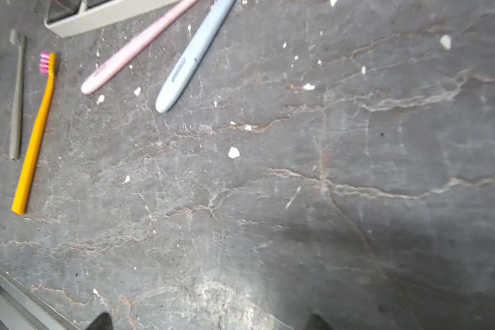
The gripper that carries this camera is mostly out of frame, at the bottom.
**How far does the camera sit from the yellow toothbrush at (36, 133)? Reply in plain English.**
From where the picture was taken, the yellow toothbrush at (36, 133) is about 11.7 inches away.

**How far does the camera sit from the pink toothbrush at (152, 31)? Reply in plain English.**
From where the picture was taken, the pink toothbrush at (152, 31) is about 8.6 inches away.

**Report the horizontal and vertical correction that brings the gripper in line with the pink toothbrush at (152, 31). Reply in plain English.**
Lining the jaws up with the pink toothbrush at (152, 31) requires a translation of 2.1 inches to the left and 3.6 inches up.

**Is the target, the yellow toothbrush at (36, 133), left or right of where the fingers are? Reply in plain English.**
With respect to the fingers, the yellow toothbrush at (36, 133) is located on the left.

